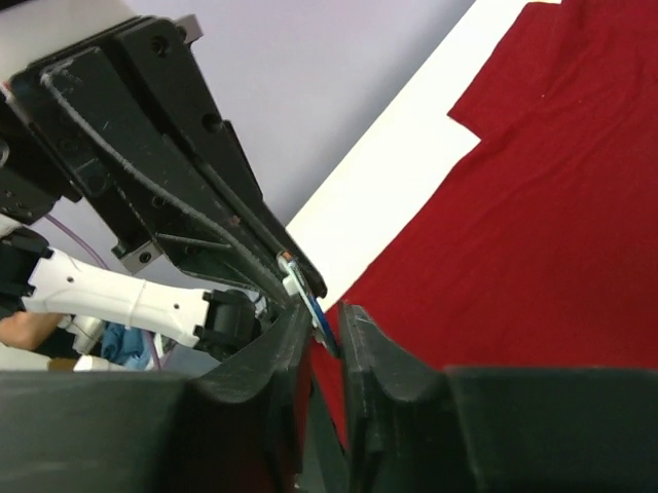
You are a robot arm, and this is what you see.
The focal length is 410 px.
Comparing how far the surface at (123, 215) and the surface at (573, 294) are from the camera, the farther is the surface at (573, 294).
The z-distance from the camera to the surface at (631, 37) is 42 cm.
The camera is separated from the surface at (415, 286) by 48 cm.
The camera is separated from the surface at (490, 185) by 47 cm.
